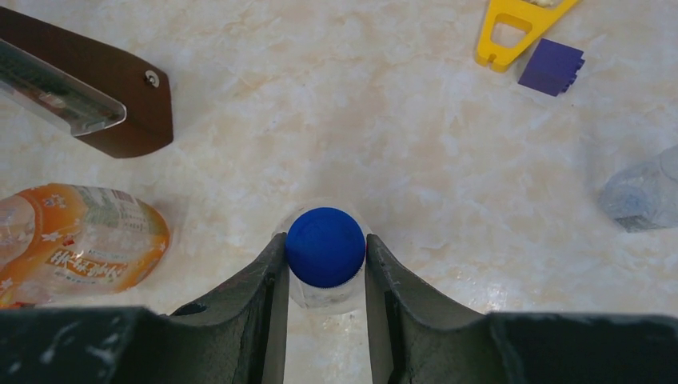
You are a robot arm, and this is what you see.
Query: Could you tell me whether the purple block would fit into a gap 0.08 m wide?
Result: Yes
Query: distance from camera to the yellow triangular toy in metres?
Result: 0.353 m
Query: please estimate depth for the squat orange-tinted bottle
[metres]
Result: 0.299 m
